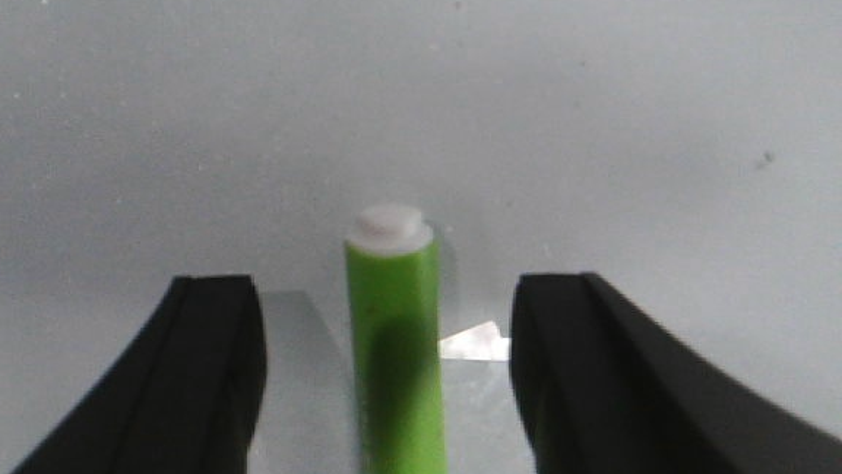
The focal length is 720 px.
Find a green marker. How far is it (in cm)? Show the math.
Location: (392, 255)
Edge pixels: (355, 357), (437, 350)
Size in pixels = sqrt((437 - 355)^2 + (357 - 350)^2) = 82 px
Real size: about 1.4 cm
Depth = focal length * real size / size in pixels = 720 * 1.4 / 82 = 12.3 cm
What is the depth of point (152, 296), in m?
0.134
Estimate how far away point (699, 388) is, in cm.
7.9
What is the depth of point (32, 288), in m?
0.134
